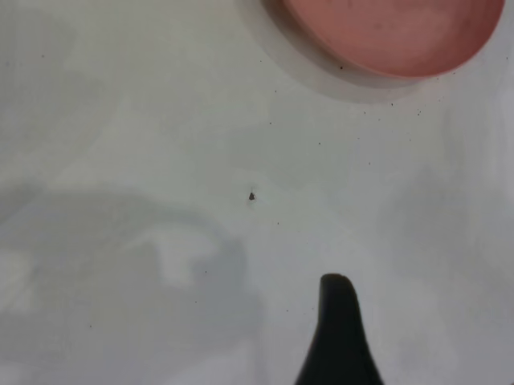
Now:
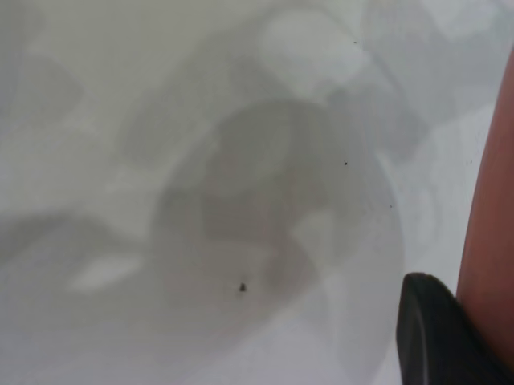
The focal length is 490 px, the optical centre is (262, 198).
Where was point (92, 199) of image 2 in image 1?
[104, 132]
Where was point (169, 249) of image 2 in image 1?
[180, 170]
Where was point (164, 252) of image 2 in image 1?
[176, 173]
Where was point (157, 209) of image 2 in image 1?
[164, 135]
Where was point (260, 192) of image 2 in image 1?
[258, 108]
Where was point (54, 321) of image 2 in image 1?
[90, 241]
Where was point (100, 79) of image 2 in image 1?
[91, 19]
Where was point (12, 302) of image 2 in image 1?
[51, 229]
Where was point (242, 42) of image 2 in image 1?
out of view
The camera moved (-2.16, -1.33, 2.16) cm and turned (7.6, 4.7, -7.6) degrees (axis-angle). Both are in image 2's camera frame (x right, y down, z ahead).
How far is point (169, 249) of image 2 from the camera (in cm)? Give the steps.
Same point in image 1: (180, 170)
Lens distortion: small
With the camera's turn undone = (180, 170) rotated by (-7.6, -4.7, 7.6) degrees = (138, 222)
Shift in x = 138 - 169 = -31 px
Pixels from centre = 138 - 262 = -124 px
Depth = (focal length * move right - pixels from centre * move ahead) / shift = (490 * (-2.16) - (-124) * 2.16) / (-31) = (-1058.4 - (-267.84)) / (-31) = -790.56 / (-31) = 25.5 cm
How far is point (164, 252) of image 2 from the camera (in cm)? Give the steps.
Same point in image 1: (176, 173)
Lens distortion: small
With the camera's turn undone = (176, 173) rotated by (-7.6, -4.7, 7.6) degrees = (134, 224)
Shift in x = 134 - 164 = -30 px
Pixels from centre = 134 - 262 = -128 px
Depth = (focal length * move right - pixels from centre * move ahead) / shift = (490 * (-2.16) - (-128) * 2.16) / (-30) = (-1058.4 - (-276.48)) / (-30) = -781.92 / (-30) = 26.1 cm
